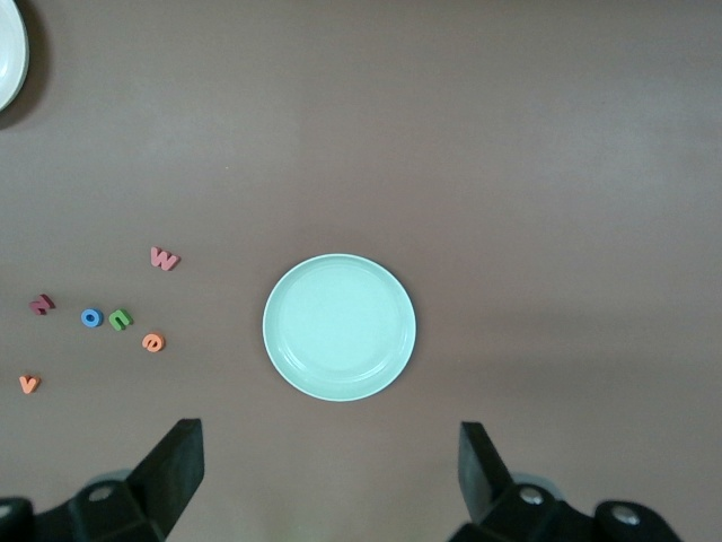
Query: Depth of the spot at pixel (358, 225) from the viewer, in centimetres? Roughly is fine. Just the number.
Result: 57
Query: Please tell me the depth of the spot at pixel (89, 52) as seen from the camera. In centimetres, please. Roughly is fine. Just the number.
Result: 54
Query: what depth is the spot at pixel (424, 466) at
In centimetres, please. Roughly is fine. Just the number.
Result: 62
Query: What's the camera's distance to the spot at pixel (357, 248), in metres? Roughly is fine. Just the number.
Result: 0.57
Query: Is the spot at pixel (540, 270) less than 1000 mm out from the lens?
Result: Yes
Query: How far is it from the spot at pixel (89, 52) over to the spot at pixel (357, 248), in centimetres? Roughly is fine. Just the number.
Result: 42
